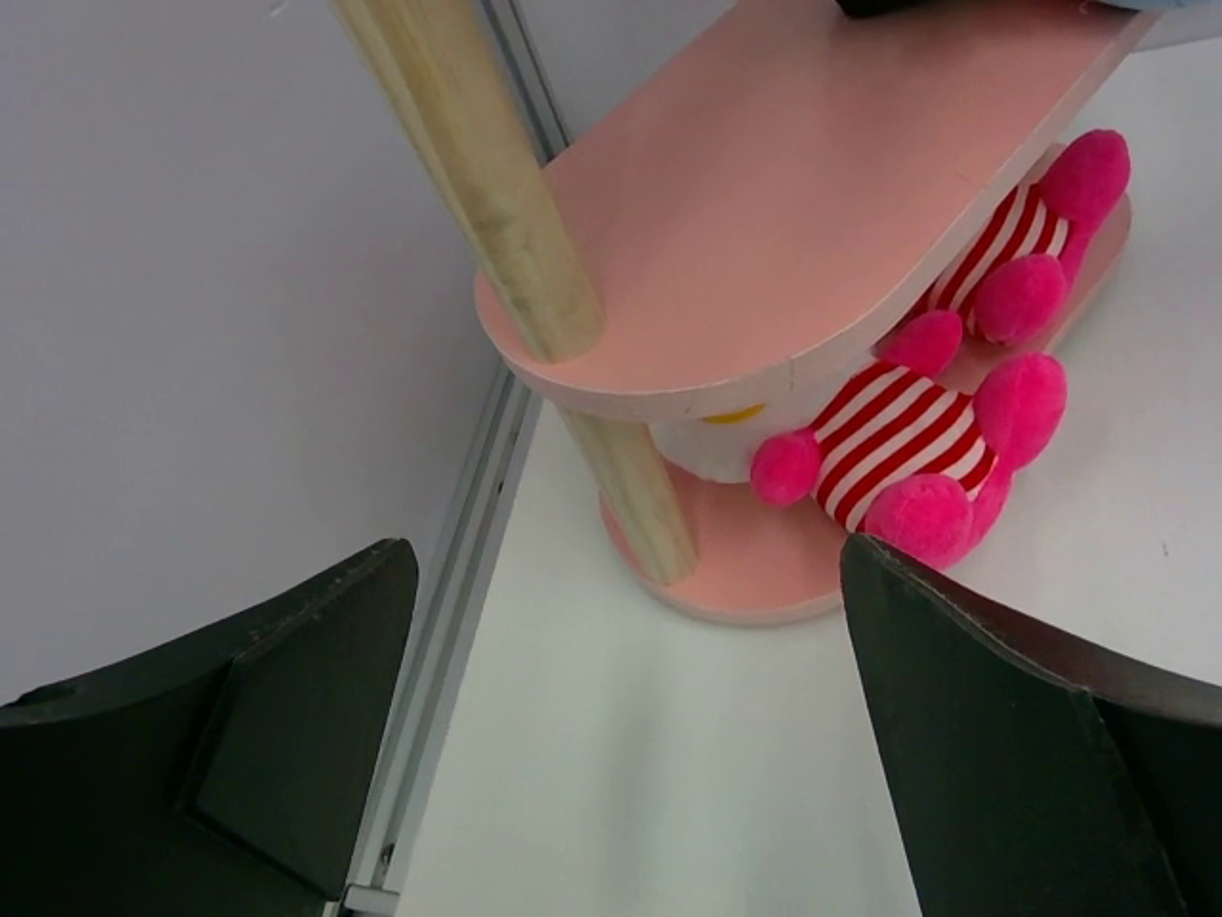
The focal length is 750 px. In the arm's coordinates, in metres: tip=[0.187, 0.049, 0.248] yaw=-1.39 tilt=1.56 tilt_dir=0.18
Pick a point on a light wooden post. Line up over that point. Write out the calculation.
Light wooden post: pixel (430, 58)
Spot straight below the gripper: (787, 834)
Offset right in the image ≈ -0.028 m
Offset up in the image ≈ 0.103 m
Image right, in the arm's axes = (cos(yaw), sin(yaw)) = (cos(-1.39), sin(-1.39)) = (0.180, -0.984)
Image up, in the arm's axes = (-sin(yaw), cos(yaw)) = (0.984, 0.180)
Move = offset right × image right + offset up × image up = -0.028 × (0.180, -0.984) + 0.103 × (0.984, 0.180) = (0.096, 0.046) m
Target = tip + move = (0.187, 0.049) + (0.096, 0.046) = (0.283, 0.095) m
Distance to move = √(0.096² + 0.046²) = 0.106 m
Lined up before the move (within 0.02 m)? 0.106 ≥ 0.02, so no
